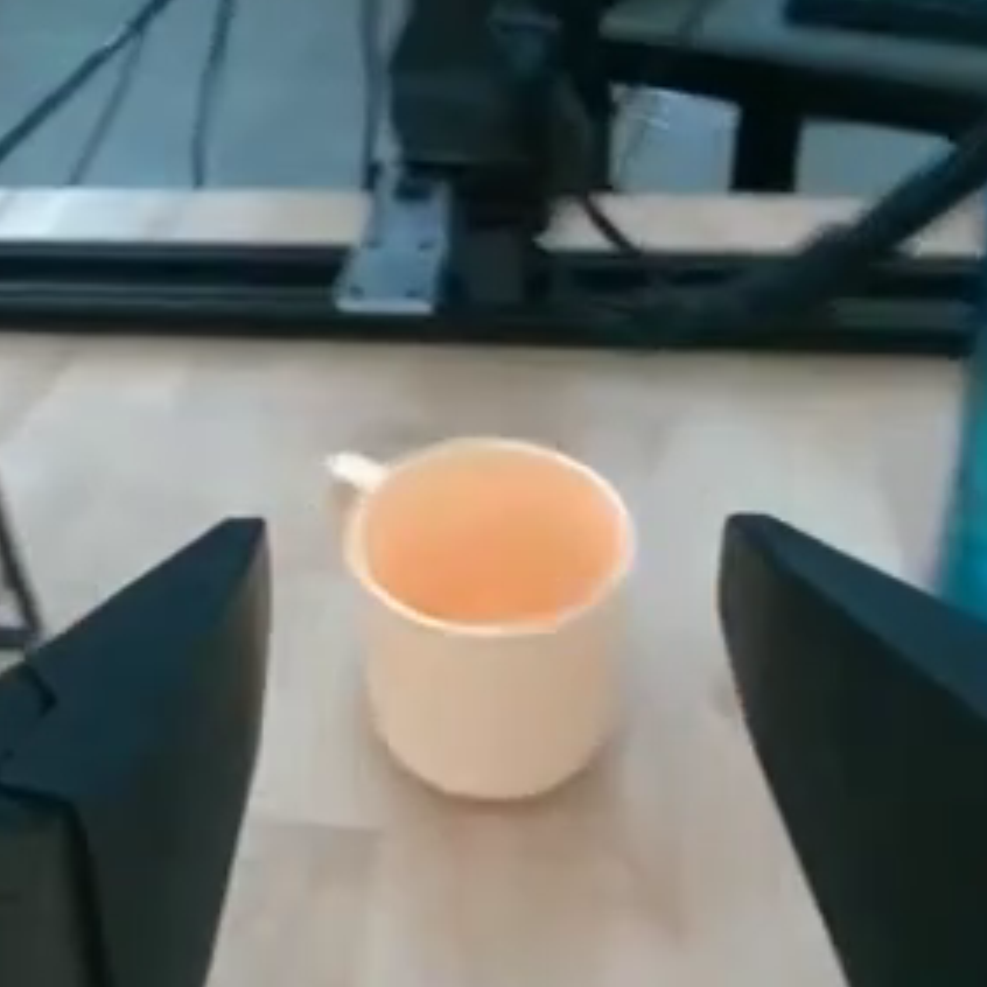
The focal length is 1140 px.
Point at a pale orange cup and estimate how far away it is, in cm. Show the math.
Pixel: (484, 540)
Opposite edges: (471, 438), (530, 797)
Size in the image = √((530 − 471)² + (797 − 438)²) = 364 px
Physical size ≈ 11.5 cm
Depth = focal length × physical size / size in the image = 1140 × 11.5 / 364 = 36.0 cm
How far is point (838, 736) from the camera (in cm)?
8.4
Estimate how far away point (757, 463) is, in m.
0.50
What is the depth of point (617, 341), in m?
0.58
